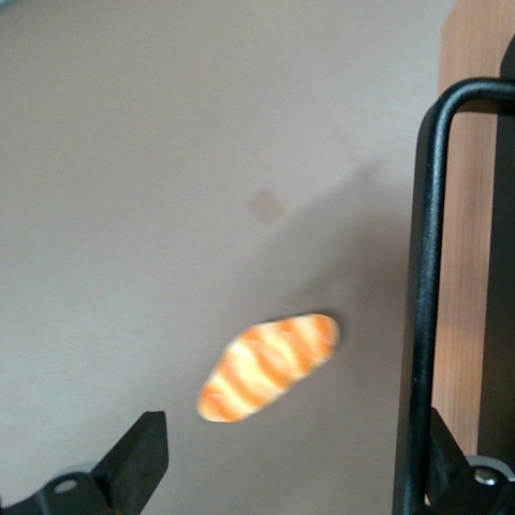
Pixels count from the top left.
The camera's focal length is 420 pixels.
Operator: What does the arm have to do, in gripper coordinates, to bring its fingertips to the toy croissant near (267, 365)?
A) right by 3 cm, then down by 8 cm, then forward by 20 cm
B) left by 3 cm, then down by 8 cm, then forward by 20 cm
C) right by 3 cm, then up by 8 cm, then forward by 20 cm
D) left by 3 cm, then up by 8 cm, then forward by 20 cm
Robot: B
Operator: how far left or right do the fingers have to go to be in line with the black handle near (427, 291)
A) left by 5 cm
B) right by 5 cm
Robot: B
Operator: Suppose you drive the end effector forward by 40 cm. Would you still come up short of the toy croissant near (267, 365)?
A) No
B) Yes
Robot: A
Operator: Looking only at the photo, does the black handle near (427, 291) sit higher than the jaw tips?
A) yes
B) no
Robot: A
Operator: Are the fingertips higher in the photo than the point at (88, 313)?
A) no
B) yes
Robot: A
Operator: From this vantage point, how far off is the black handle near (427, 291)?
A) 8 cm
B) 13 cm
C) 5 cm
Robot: B
